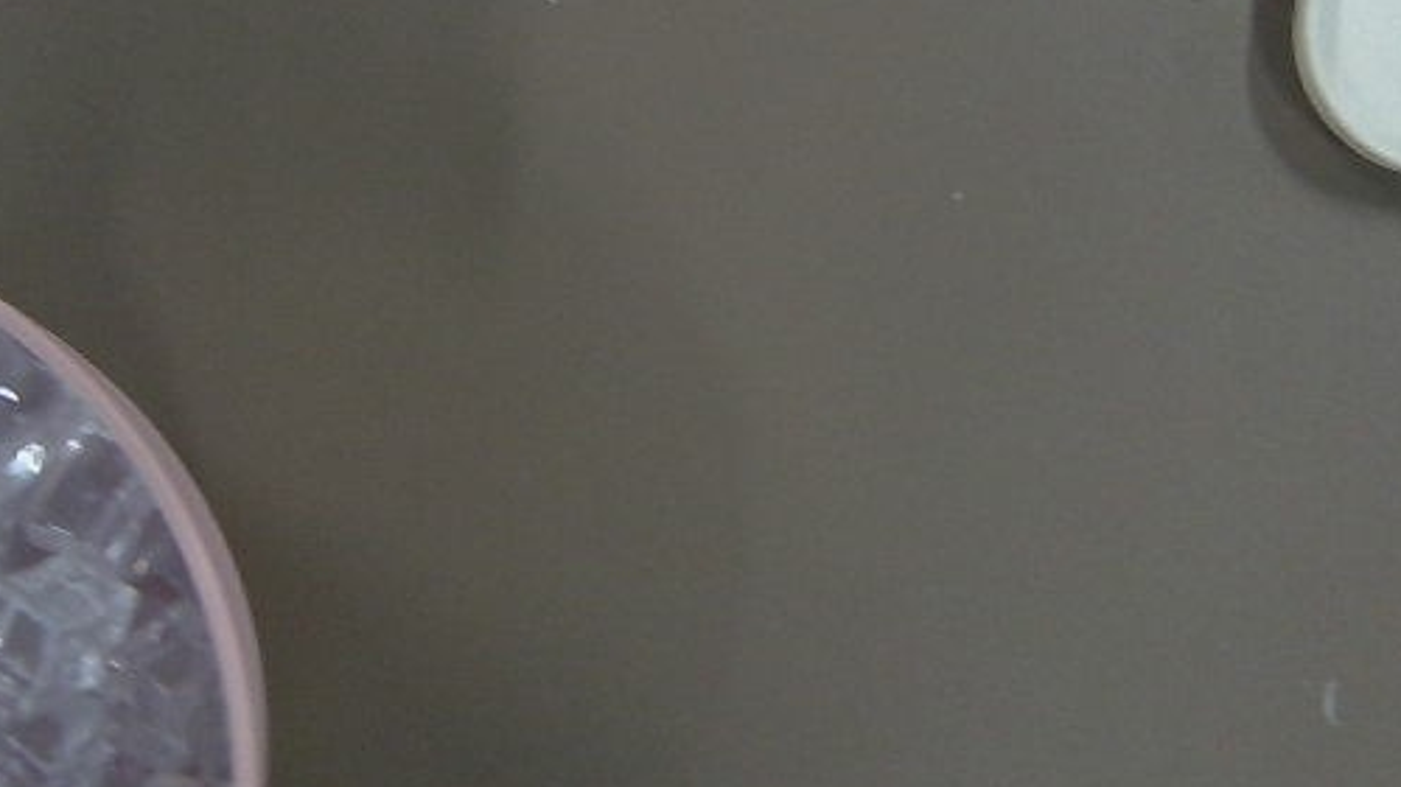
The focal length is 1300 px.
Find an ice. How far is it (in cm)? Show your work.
Location: (51, 620)
Edges: (11, 697), (85, 549)
Size in pixels = sqrt((85 - 11)^2 + (697 - 549)^2) = 165 px
Real size ≈ 3.2 cm
Depth = focal length * real size / size in pixels = 1300 * 3.2 / 165 = 25.2 cm
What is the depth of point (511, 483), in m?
0.324
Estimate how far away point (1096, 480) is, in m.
0.325
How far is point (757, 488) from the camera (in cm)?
32.4
